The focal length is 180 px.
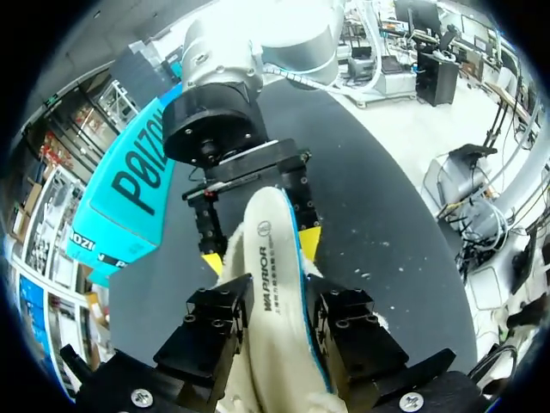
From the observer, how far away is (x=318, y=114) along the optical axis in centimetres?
29.5

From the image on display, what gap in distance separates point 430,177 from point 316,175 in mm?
817

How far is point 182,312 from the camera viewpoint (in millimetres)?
187

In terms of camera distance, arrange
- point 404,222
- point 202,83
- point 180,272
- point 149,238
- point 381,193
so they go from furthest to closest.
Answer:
point 149,238, point 180,272, point 381,193, point 404,222, point 202,83

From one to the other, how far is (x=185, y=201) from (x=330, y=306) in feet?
0.936

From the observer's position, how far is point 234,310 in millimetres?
73

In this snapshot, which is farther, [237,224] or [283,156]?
[237,224]

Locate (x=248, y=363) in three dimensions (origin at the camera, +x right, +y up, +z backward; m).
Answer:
(-0.021, -0.104, -0.091)

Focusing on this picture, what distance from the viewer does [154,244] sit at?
0.254 metres

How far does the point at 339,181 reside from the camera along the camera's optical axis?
213 millimetres

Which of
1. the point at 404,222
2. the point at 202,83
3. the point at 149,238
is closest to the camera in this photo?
the point at 202,83

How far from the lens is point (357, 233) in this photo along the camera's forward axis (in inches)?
6.95

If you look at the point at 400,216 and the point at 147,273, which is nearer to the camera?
the point at 400,216

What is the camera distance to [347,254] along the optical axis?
0.557 feet

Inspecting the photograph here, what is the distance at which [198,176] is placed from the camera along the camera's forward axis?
12.00 inches

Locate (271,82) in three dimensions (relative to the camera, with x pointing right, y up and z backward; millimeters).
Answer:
(-23, 384, -442)

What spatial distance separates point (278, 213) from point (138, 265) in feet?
0.990

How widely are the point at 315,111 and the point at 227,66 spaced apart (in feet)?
0.713

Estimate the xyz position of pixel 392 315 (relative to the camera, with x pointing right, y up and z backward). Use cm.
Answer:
(10.6, -9.8, -12.6)

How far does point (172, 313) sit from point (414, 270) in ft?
0.983

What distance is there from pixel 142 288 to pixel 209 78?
12.71 inches

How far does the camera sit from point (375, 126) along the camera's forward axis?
1.234 metres

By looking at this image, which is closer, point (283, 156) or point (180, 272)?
point (283, 156)
